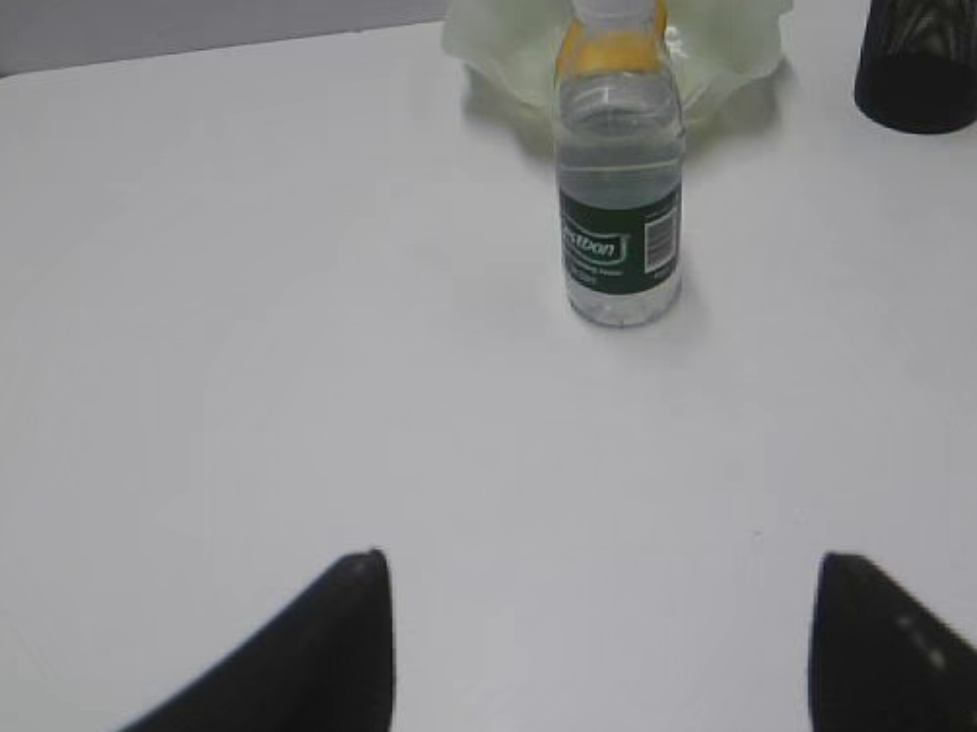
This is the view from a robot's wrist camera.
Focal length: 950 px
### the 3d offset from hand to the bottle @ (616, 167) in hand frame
1.3 cm to the right; 0.6 cm up; 31.0 cm forward.

